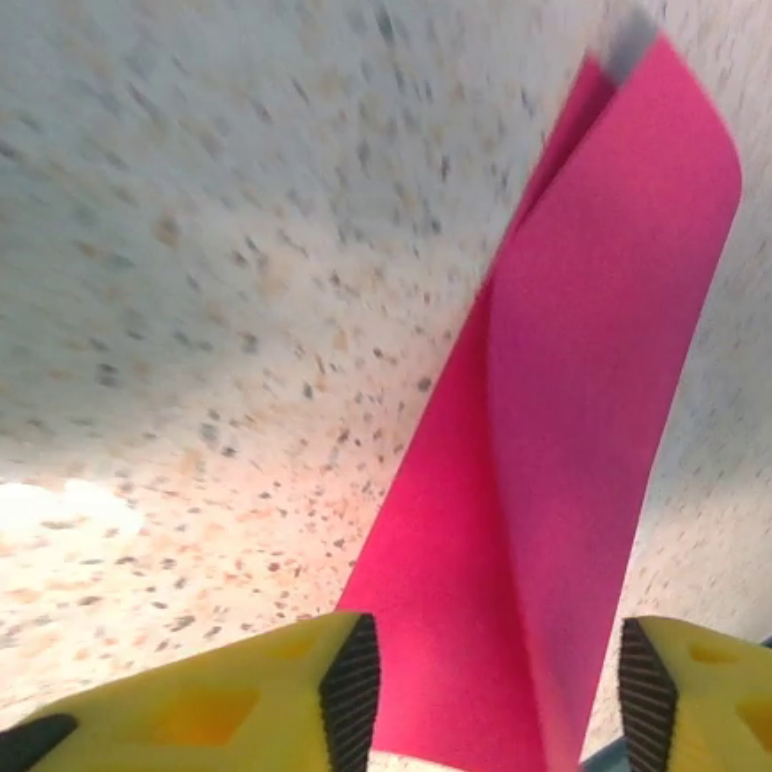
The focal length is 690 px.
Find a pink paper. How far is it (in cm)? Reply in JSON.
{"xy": [492, 565], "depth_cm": 20.6}
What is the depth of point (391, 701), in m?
0.20
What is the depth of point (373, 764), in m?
0.20
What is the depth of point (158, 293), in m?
0.11
